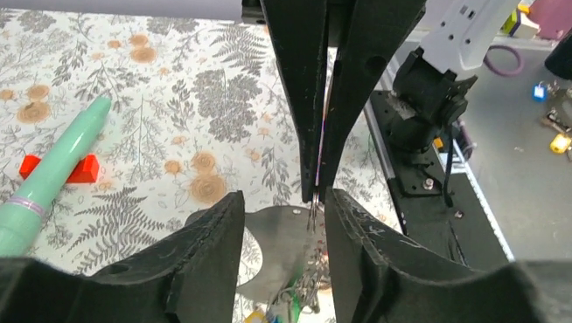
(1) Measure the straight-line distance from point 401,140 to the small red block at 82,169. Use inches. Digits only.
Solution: 16.1
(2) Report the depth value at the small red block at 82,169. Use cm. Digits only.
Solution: 43.7
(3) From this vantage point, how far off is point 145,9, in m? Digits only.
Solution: 0.681
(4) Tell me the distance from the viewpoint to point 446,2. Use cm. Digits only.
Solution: 73.6
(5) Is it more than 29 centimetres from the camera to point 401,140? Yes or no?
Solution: yes
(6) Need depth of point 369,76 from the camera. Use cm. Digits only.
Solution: 13.3
